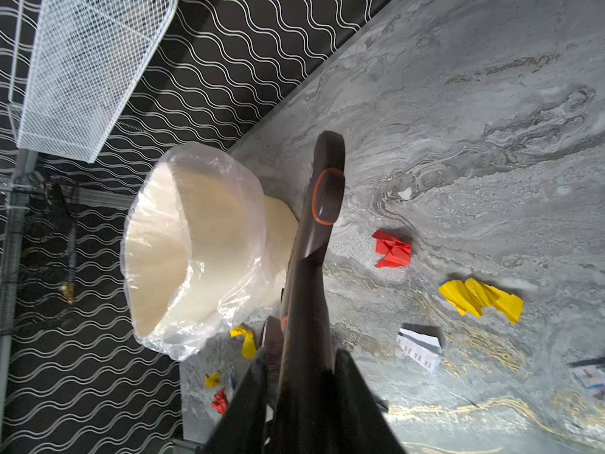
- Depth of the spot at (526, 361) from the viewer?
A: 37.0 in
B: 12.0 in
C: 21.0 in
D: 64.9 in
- B
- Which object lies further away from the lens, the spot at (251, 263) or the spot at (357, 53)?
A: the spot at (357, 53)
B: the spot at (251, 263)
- A
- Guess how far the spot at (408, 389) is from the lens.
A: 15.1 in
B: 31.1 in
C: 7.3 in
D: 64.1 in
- A
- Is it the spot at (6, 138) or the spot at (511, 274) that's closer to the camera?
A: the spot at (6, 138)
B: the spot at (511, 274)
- B
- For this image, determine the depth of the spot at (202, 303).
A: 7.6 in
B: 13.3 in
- B
